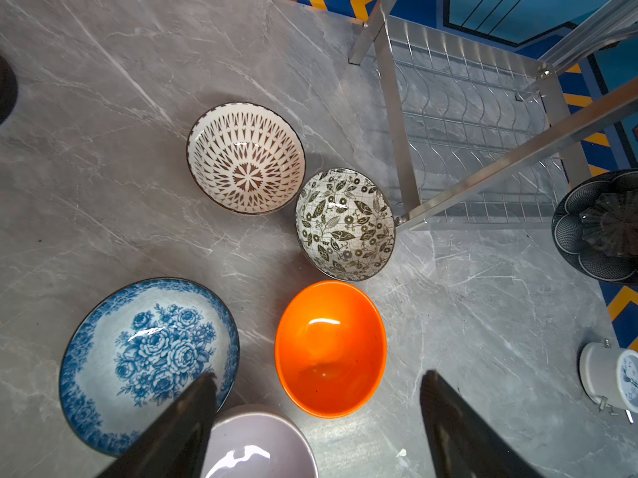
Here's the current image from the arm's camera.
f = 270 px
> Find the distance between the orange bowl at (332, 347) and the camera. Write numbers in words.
twenty-nine centimetres
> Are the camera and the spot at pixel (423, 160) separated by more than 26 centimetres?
yes
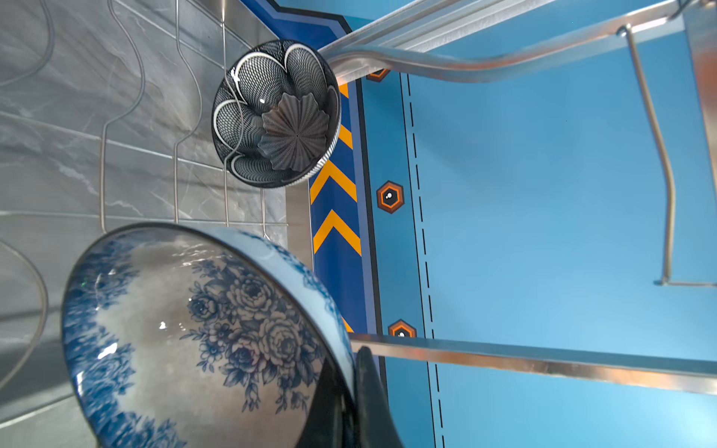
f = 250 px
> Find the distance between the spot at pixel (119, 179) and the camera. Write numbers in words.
eighteen centimetres
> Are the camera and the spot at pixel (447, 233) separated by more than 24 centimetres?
yes
